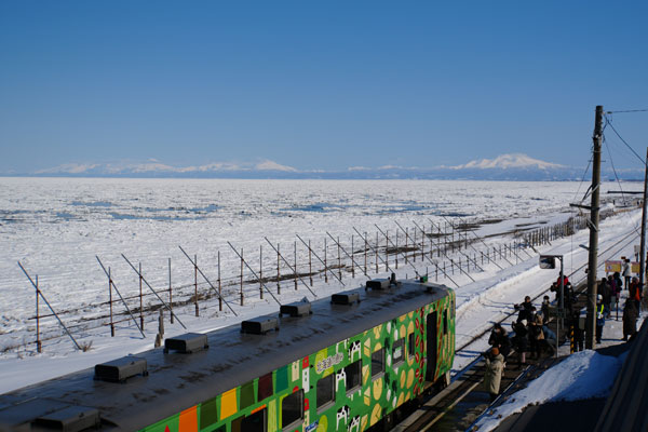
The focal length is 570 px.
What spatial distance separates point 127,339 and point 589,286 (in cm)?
1417

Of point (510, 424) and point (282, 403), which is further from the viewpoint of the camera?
point (510, 424)

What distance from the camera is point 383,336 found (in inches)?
427

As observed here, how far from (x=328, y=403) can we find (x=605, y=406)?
4.56m

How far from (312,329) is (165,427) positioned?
3636mm

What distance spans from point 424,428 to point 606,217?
6967cm

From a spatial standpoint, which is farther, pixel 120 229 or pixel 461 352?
pixel 120 229

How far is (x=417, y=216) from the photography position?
2837 inches

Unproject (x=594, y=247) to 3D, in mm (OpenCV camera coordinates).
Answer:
(7315, 861, 15344)

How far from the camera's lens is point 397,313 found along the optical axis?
11352 mm

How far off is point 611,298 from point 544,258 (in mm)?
6342

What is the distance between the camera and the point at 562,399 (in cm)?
1132

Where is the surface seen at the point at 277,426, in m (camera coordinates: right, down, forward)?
(-0.65, 2.93, 7.91)

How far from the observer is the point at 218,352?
803cm

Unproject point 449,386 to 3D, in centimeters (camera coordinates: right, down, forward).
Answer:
(322, 436, 1454)

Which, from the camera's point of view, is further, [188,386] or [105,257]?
[105,257]

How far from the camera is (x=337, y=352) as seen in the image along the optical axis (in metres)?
9.40

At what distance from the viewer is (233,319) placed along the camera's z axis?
20.8 meters

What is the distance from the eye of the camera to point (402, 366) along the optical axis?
38.1 feet

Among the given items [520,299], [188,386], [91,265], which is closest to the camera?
[188,386]

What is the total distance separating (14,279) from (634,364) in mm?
28832

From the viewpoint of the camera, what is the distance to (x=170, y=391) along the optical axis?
6.54 metres

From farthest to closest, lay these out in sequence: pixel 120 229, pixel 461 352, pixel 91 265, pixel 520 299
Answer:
pixel 120 229
pixel 91 265
pixel 520 299
pixel 461 352
